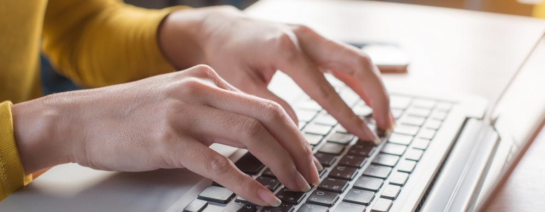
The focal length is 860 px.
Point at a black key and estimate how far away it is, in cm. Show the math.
Pixel: (216, 194)
Opposite edges: (199, 194), (234, 195)
Apparent span = √((234 − 199)² + (195 − 194)²) = 35 px
Physical span ≈ 2.2 cm
Depth = focal length × physical span / apparent span = 860 × 2.2 / 35 = 54.1 cm
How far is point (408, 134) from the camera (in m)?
0.646
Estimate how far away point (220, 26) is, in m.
0.755
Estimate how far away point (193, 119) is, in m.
0.551
